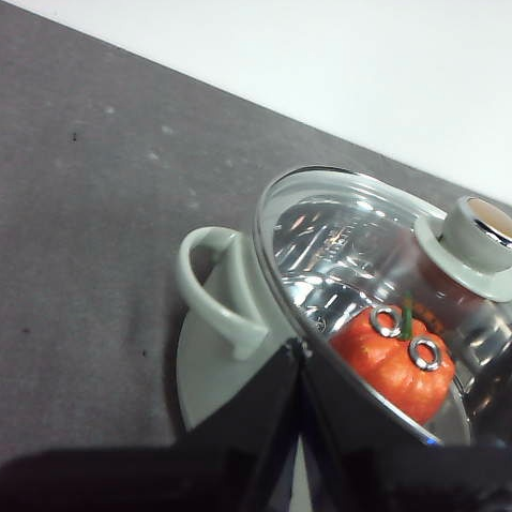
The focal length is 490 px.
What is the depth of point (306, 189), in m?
0.333
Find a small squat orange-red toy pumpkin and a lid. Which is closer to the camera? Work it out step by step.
Small squat orange-red toy pumpkin: at (412, 382), depth ~ 28.5 cm
Lid: at (356, 252), depth ~ 38.3 cm
Depths: 28.5 < 38.3
Closer: small squat orange-red toy pumpkin
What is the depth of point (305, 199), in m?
0.333
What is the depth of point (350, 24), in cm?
75.3
